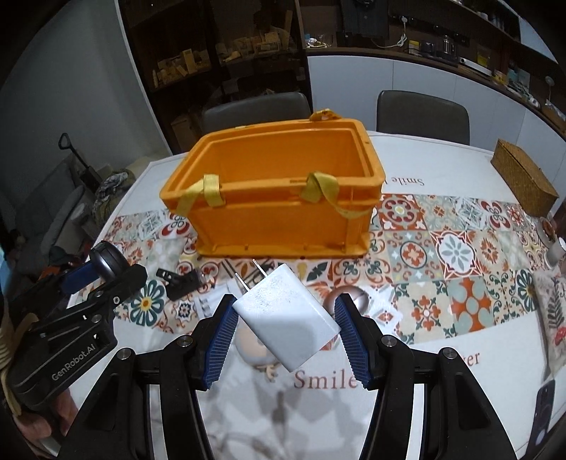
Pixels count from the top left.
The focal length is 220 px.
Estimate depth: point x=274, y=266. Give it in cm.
The camera is 33.8 centimetres from point x=274, y=266.
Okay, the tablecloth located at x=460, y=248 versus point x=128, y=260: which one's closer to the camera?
I'd say the tablecloth located at x=460, y=248.
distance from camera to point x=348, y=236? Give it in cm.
The depth is 29.2 centimetres.
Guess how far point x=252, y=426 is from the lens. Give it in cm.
Close to 20.0 centimetres.
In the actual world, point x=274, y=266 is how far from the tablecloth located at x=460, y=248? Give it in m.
roughly 0.334 metres
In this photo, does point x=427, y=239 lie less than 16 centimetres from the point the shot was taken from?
Nope
